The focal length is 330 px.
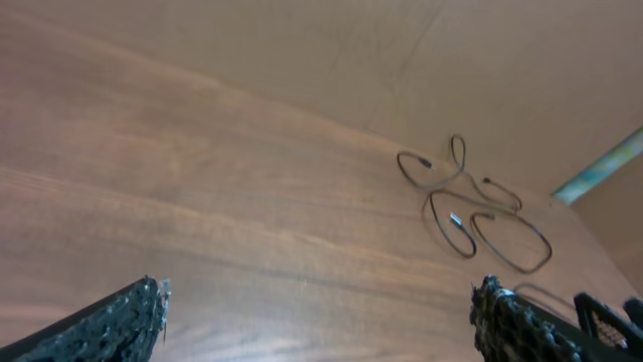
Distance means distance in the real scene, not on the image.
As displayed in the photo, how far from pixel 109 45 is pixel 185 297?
1.843 feet

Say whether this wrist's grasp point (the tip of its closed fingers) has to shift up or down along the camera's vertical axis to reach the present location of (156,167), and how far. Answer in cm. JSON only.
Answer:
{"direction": "up", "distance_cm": 5.5}

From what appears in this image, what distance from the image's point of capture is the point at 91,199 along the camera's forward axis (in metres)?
0.419

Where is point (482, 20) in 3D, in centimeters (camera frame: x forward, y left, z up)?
(66.7, -33.0, 33.1)

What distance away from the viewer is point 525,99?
0.792 meters

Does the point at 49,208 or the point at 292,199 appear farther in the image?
the point at 292,199

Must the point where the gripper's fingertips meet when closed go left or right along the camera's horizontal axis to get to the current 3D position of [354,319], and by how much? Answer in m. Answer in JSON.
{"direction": "right", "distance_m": 0.045}

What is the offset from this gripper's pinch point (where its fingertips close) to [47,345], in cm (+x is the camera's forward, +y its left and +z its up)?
(-3.6, 4.9, 0.4)

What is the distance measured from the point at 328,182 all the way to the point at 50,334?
1.891ft

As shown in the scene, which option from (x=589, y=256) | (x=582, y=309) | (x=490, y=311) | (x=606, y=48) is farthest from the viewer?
(x=589, y=256)

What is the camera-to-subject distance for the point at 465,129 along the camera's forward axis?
2.776ft

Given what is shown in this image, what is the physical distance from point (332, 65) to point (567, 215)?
847 millimetres

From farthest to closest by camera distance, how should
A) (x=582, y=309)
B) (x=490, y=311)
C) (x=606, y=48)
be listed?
(x=606, y=48), (x=582, y=309), (x=490, y=311)

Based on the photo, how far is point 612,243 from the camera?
2.987 ft

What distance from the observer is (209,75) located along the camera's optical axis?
0.718m

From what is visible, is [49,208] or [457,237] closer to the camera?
[49,208]

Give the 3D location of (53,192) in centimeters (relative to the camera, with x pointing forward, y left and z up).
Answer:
(40.5, 33.7, -1.4)

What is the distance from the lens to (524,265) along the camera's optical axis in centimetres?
70.6

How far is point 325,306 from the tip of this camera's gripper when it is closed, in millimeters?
379

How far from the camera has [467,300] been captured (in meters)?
0.566

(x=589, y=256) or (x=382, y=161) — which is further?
(x=589, y=256)

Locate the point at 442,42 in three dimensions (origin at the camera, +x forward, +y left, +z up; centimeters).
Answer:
(69.6, -25.7, 29.7)

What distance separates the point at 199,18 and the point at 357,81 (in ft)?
1.161

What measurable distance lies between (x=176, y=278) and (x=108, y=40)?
552mm

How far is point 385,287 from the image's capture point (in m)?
0.513

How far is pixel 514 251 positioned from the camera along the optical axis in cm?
73.0

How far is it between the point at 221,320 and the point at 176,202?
0.596ft
